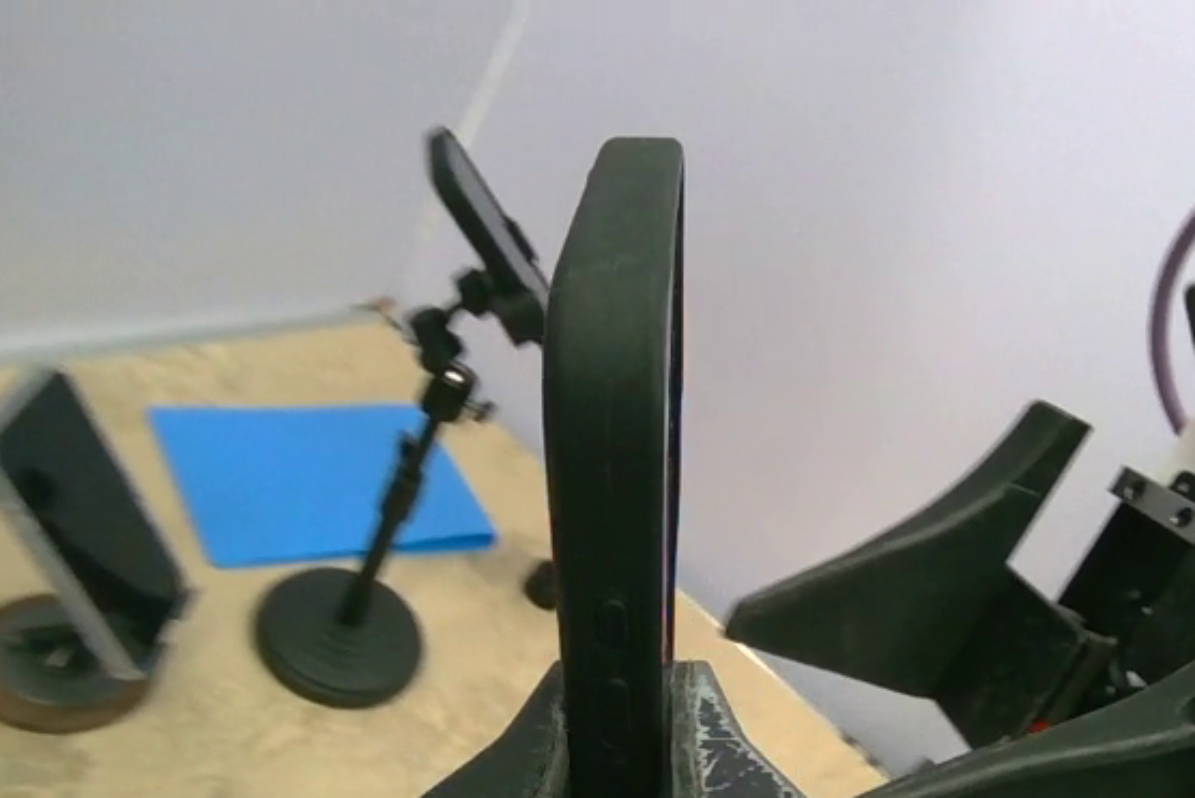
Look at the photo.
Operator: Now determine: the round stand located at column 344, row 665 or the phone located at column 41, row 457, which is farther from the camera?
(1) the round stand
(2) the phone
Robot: 1
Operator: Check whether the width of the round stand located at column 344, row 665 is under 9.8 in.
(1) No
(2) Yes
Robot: 2
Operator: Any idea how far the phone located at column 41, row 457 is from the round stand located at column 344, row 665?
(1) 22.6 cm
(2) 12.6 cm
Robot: 1
